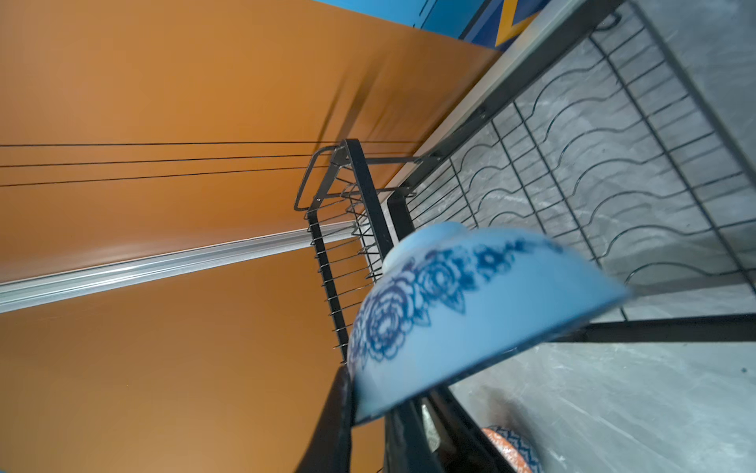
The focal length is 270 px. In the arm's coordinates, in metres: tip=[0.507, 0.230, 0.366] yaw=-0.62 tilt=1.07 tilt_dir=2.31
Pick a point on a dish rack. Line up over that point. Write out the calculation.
Dish rack: at (594, 155)
Going straight down, the gripper lands at: (673, 232)
Error right in the image ≈ -0.076 m
Error up in the image ≈ 0.067 m
Image right, in the arm's axes = (cos(yaw), sin(yaw)) = (cos(-0.62), sin(-0.62)) = (0.814, -0.581)
Image up, in the arm's axes = (-sin(yaw), cos(yaw)) = (0.581, 0.814)
Move = error right × image right + error up × image up = -0.076 × (0.814, -0.581) + 0.067 × (0.581, 0.814) = (-0.023, 0.099) m
New position = tip + move = (0.507, 0.230) + (-0.023, 0.099) = (0.484, 0.329) m
Distance to move = √((-0.023)² + 0.099²) = 0.102 m
Lined up to begin with (within 0.02 m)? 0.102 ≥ 0.02, so no
